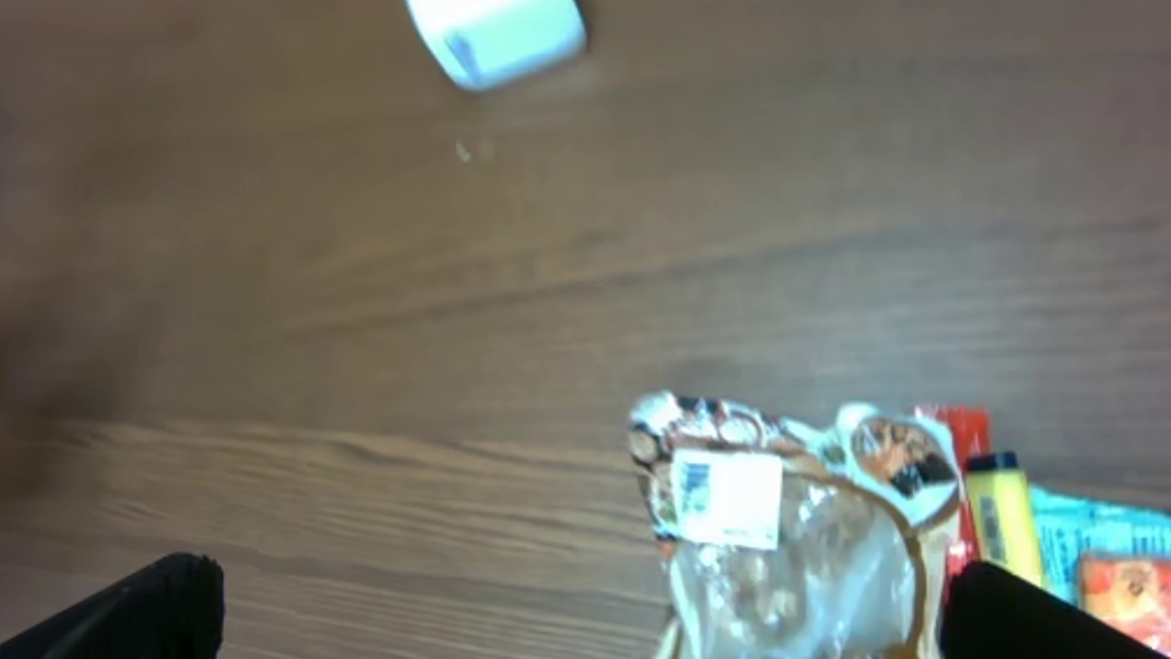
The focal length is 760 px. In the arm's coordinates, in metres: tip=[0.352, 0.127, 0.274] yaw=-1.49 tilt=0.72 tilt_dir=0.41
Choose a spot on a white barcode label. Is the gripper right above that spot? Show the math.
White barcode label: at (732, 497)
Where the gripper would land: (746, 534)
Error right in the image ≈ -0.006 m
Error up in the image ≈ 0.017 m
Image right, in the arm's axes = (cos(yaw), sin(yaw)) = (cos(-1.49), sin(-1.49)) = (0.081, -0.997)
Image up, in the arm's axes = (-sin(yaw), cos(yaw)) = (0.997, 0.081)
Move = error right × image right + error up × image up = -0.006 × (0.081, -0.997) + 0.017 × (0.997, 0.081) = (0.016, 0.007) m
New position = tip + move = (0.352, 0.127) + (0.016, 0.007) = (0.368, 0.134) m
Distance to move = √(0.016² + 0.007²) = 0.017 m
Lined up (within 0.02 m)? 0.017 < 0.02, so yes
